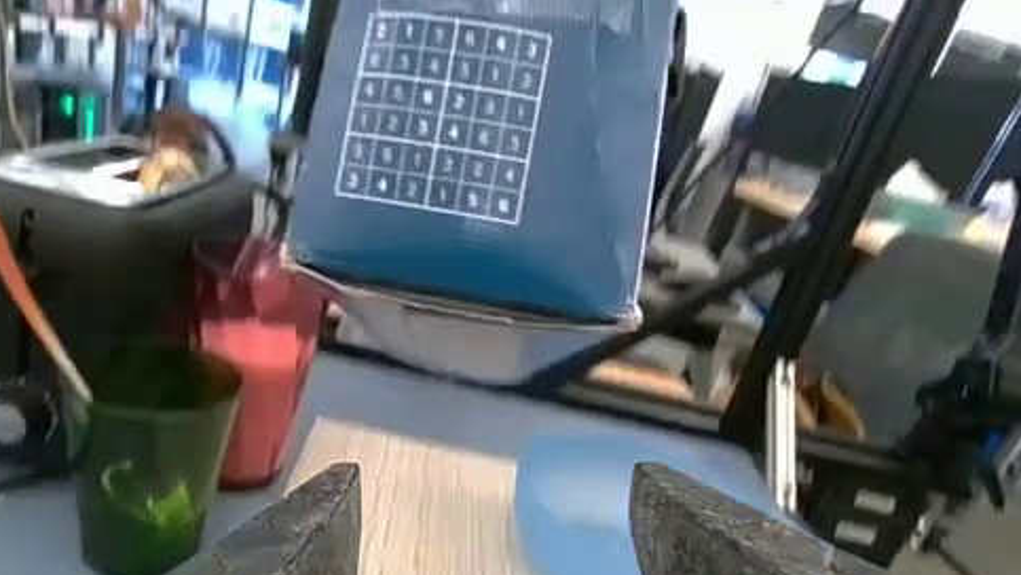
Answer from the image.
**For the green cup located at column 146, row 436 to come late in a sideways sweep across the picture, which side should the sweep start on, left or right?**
right

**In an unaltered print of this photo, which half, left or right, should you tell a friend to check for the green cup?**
left

